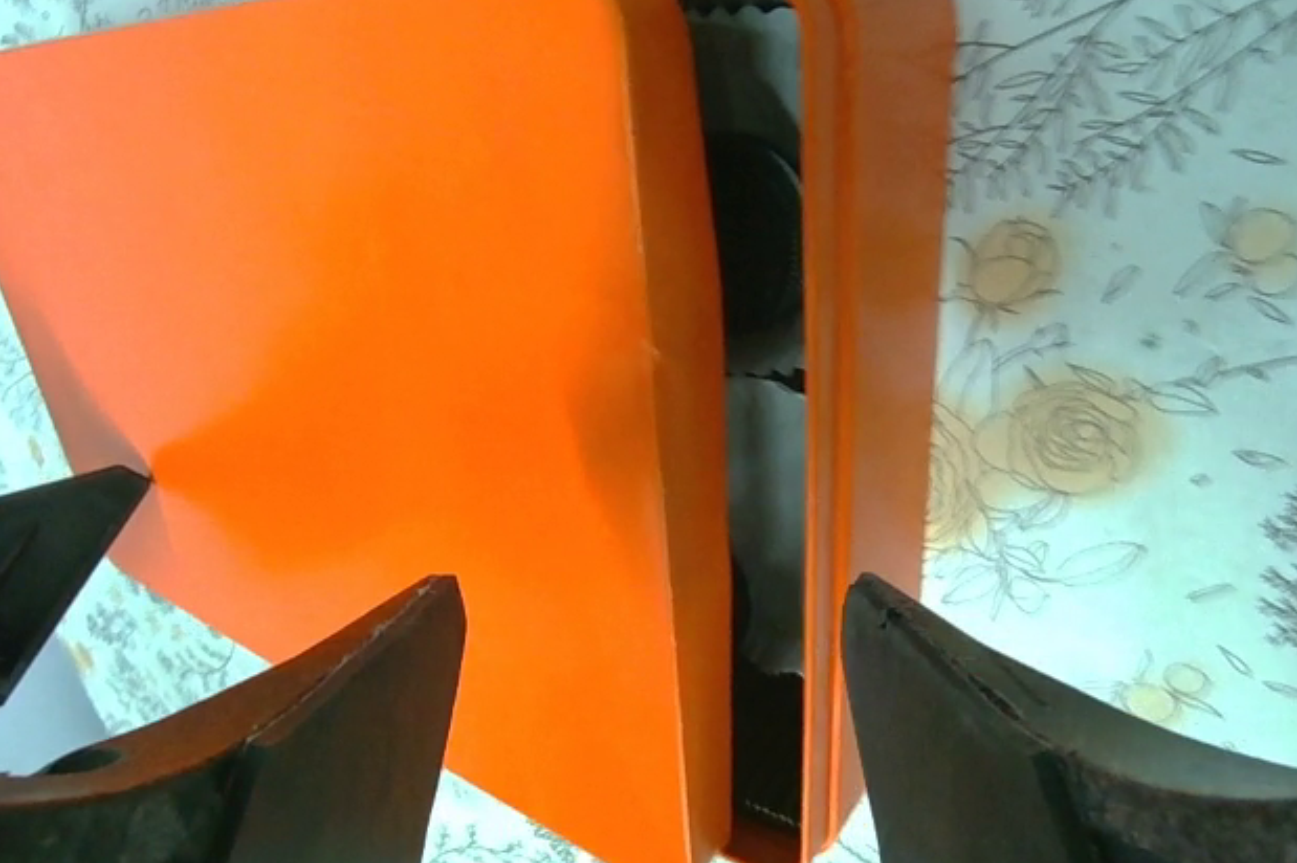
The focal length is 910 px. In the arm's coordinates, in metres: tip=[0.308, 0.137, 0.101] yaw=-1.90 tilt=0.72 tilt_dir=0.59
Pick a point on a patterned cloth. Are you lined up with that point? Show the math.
Patterned cloth: at (1210, 114)
Spot straight below the gripper: (741, 521)
Error right in the picture ≈ 0.055 m
Error up in the picture ≈ 0.071 m
Picture right, in the arm's axes = (cos(yaw), sin(yaw)) = (cos(-1.90), sin(-1.90)) = (-0.323, -0.946)
Picture up, in the arm's axes = (-sin(yaw), cos(yaw)) = (0.946, -0.323)
Move = error right × picture right + error up × picture up = 0.055 × (-0.323, -0.946) + 0.071 × (0.946, -0.323) = (0.049, -0.075) m
Goal = tip + move = (0.308, 0.137) + (0.049, -0.075) = (0.357, 0.062) m
Distance to move = √(0.049² + (-0.075)²) = 0.090 m
Lined up (within 0.02 m)? 0.090 ≥ 0.02, so no
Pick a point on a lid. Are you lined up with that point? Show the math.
Lid: at (340, 193)
Spot straight below the gripper: (741, 521)
Error right in the picture ≈ -0.094 m
Error up in the picture ≈ 0.053 m
Picture right, in the arm's axes = (cos(yaw), sin(yaw)) = (cos(-1.90), sin(-1.90)) = (-0.323, -0.946)
Picture up, in the arm's axes = (-sin(yaw), cos(yaw)) = (0.946, -0.323)
Move = error right × picture right + error up × picture up = -0.094 × (-0.323, -0.946) + 0.053 × (0.946, -0.323) = (0.080, 0.072) m
Goal = tip + move = (0.308, 0.137) + (0.080, 0.072) = (0.388, 0.209) m
Distance to move = √(0.080² + 0.072²) = 0.108 m
Lined up (within 0.02 m)? 0.108 ≥ 0.02, so no
